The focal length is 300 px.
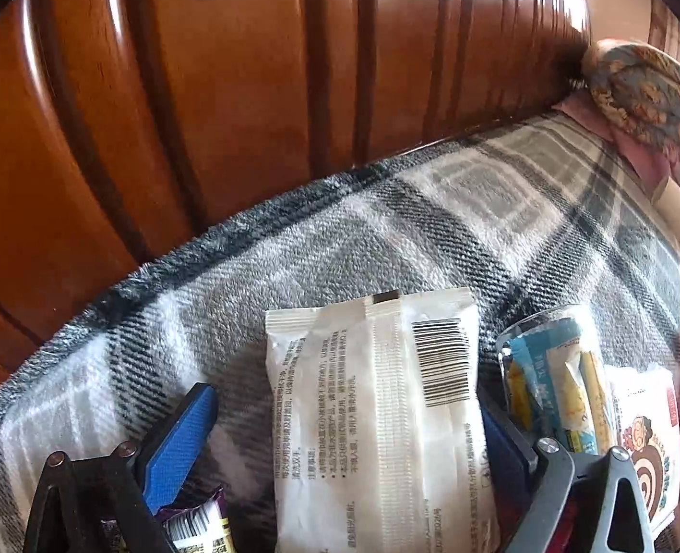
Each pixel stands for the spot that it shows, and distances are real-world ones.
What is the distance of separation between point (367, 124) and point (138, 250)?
0.144m

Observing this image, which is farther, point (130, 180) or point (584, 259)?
point (584, 259)

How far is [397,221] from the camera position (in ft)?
0.511

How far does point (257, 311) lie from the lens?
0.403 ft

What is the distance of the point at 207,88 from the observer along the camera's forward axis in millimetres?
89

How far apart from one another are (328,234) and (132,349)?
112 millimetres

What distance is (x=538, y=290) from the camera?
13.5 centimetres

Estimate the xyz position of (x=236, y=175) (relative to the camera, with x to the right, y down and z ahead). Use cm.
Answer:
(-4.9, -4.8, 12.7)

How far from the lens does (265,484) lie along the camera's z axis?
8.2 centimetres

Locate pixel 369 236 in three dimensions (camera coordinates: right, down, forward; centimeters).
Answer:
(1.5, -2.1, 14.9)

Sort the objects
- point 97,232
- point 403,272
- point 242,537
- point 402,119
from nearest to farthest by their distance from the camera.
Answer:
point 242,537 → point 97,232 → point 403,272 → point 402,119

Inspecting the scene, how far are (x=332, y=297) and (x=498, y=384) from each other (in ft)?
0.274

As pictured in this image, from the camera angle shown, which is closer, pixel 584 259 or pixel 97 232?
pixel 97 232

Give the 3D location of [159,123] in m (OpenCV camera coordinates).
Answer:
(-0.069, -0.060, 0.085)

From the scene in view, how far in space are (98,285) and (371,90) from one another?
17.7cm

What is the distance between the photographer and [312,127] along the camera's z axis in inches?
5.43

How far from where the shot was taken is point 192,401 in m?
0.083

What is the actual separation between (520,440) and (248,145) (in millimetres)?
153

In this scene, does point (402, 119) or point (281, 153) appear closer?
point (281, 153)

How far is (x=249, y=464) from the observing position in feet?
0.282

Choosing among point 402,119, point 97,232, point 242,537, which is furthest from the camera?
point 402,119

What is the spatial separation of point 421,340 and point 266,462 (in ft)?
0.228

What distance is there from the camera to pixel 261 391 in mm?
103
